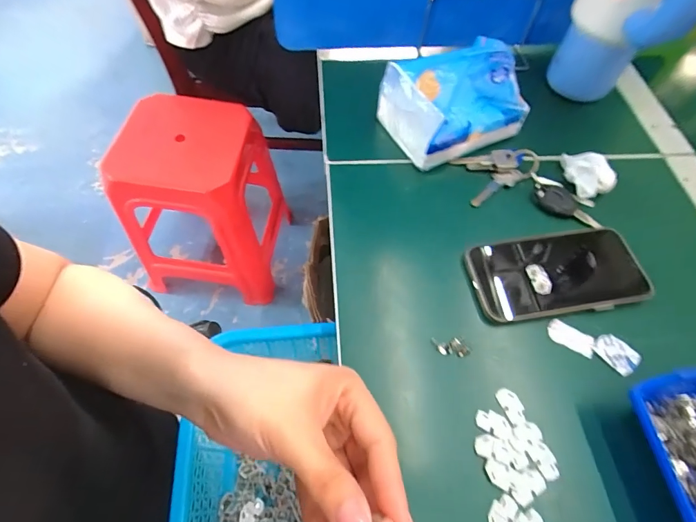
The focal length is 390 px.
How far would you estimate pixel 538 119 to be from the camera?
54.6 cm

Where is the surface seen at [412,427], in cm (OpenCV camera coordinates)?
(5.0, 12.8, 29.6)

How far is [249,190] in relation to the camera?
1230mm

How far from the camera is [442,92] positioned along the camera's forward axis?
1.213 ft

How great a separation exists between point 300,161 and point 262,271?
43.0 cm

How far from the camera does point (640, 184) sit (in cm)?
46.1

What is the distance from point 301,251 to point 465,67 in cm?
87.5

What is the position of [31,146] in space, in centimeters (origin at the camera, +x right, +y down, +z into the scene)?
(-115.5, -41.7, 140.7)

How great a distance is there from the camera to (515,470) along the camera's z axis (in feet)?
0.92

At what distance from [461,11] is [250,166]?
2.442 ft

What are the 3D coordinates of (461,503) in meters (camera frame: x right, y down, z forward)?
(0.080, 0.170, 0.271)

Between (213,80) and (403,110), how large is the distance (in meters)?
0.67

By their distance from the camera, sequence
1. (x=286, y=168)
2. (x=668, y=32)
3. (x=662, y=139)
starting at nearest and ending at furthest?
(x=668, y=32) → (x=662, y=139) → (x=286, y=168)

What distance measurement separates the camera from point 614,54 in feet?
1.38

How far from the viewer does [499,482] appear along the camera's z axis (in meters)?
0.28

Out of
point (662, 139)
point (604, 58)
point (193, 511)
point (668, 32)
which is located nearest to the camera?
point (193, 511)

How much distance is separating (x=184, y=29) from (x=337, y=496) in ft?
2.97

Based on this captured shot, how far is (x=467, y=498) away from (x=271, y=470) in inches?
8.02

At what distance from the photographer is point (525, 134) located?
56.2 cm

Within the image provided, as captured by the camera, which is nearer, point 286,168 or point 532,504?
point 532,504

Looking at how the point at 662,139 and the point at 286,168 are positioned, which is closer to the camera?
the point at 662,139

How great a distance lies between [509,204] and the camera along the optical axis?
1.404 ft

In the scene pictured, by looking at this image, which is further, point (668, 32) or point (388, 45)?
point (388, 45)
